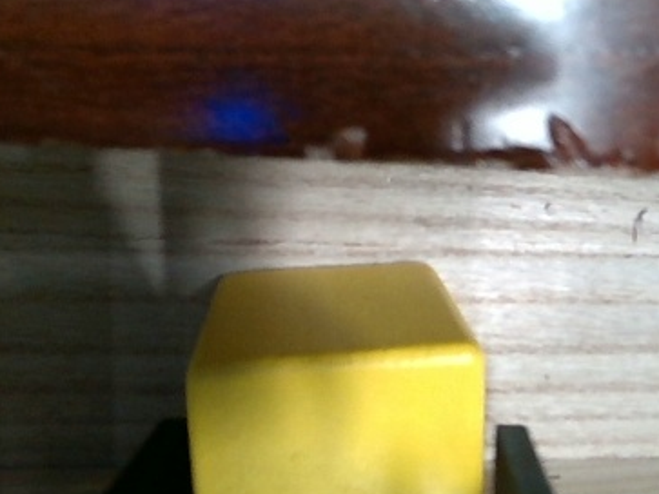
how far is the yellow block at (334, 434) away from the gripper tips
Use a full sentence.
Measured at the fingertips, my distance to the yellow block at (334, 434) is 51 mm.
